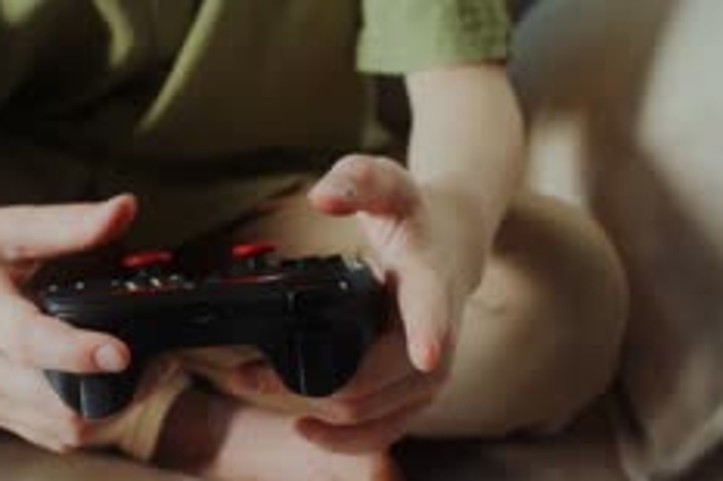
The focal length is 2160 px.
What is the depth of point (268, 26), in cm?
121.1
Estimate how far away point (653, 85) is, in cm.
115.8
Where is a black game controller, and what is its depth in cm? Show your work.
Position in the image: (224, 311)
Edge pixels: (44, 311), (383, 308)
Span in the image = √((383 - 44)² + (311 - 308)²) = 339 px
Physical span ≈ 15.0 cm
Distance = focal length · physical span / span in the image = 2160 · 15.0 / 339 = 95.6 cm
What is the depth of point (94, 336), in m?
0.95
